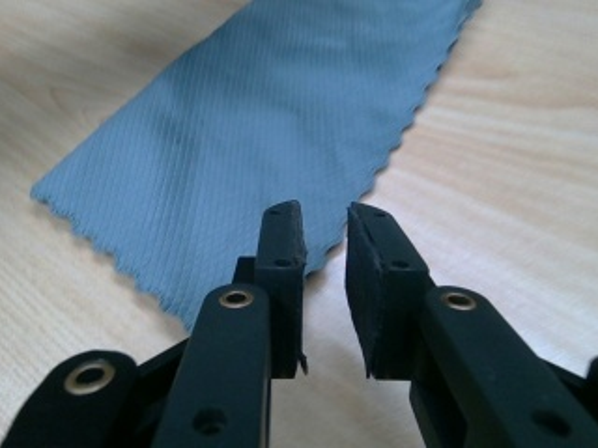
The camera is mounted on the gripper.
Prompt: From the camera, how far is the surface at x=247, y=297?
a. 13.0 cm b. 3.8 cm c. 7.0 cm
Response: c. 7.0 cm

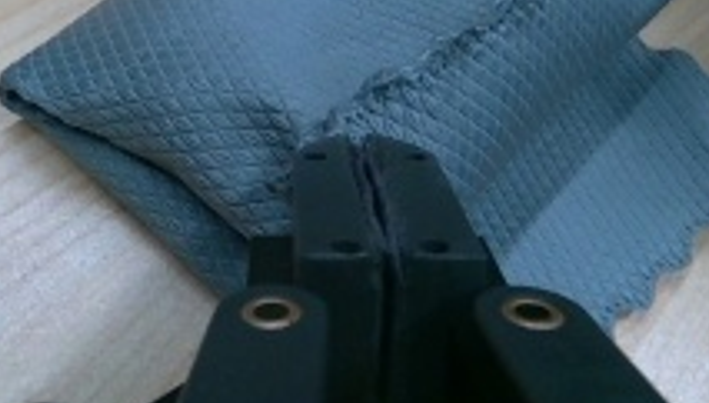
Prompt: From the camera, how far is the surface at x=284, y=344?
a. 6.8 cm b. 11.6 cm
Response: a. 6.8 cm

